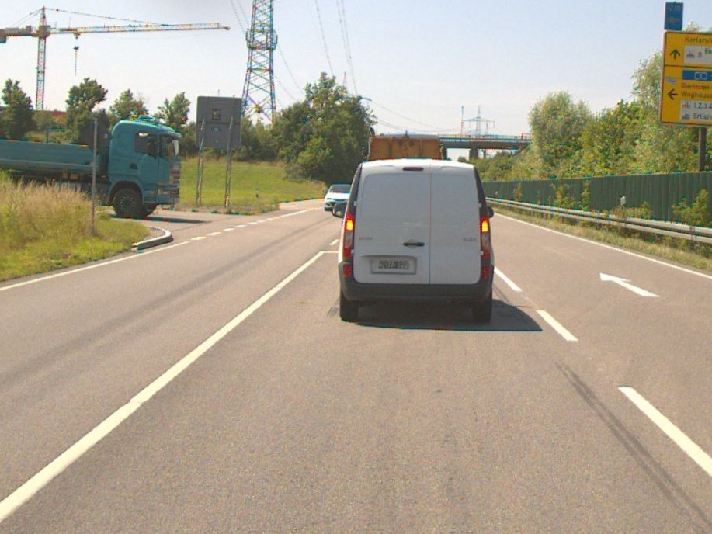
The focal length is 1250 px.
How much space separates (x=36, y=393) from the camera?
9.24 m

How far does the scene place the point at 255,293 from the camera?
17.8 meters

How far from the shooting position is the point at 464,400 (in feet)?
29.6

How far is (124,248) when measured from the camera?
90.1 ft

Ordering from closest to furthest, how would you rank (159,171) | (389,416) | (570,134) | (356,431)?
1. (356,431)
2. (389,416)
3. (159,171)
4. (570,134)

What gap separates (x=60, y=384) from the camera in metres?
9.69

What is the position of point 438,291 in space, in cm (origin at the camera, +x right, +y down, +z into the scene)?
(89, 25, 1358)

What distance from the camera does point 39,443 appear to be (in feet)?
24.5

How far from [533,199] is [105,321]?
174 feet

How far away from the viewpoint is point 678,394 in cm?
934

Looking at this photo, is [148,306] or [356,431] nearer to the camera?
[356,431]

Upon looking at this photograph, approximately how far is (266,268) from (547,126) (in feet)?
189

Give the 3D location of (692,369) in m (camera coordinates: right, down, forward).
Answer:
(2.87, 0.83, 10.67)

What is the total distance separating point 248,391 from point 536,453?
2751 millimetres

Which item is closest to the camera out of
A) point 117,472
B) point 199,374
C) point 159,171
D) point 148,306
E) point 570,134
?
point 117,472

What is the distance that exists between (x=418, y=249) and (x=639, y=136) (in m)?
39.2

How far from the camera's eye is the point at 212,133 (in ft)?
213

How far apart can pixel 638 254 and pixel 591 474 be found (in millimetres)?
23011

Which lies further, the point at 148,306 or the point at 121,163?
the point at 121,163

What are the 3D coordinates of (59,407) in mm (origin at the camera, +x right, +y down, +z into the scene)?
(-2011, 900, 8715)

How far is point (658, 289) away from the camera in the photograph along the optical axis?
19.1m

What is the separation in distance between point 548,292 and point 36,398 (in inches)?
418

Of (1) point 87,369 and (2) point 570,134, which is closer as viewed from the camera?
(1) point 87,369
